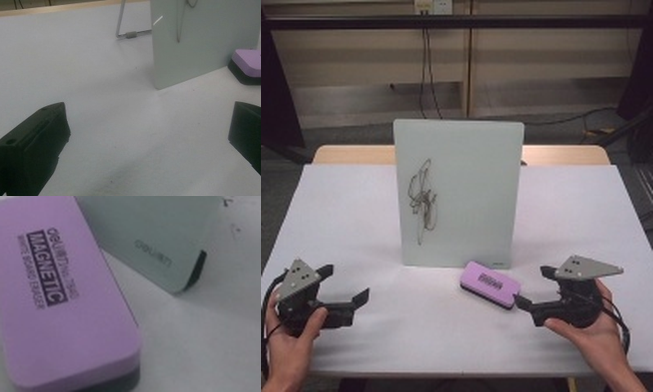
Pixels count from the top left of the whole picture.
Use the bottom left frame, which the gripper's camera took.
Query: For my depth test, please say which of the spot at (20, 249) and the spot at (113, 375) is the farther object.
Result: the spot at (20, 249)
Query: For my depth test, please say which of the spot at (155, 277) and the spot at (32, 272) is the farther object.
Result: the spot at (155, 277)
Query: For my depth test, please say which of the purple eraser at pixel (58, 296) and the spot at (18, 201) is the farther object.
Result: the spot at (18, 201)
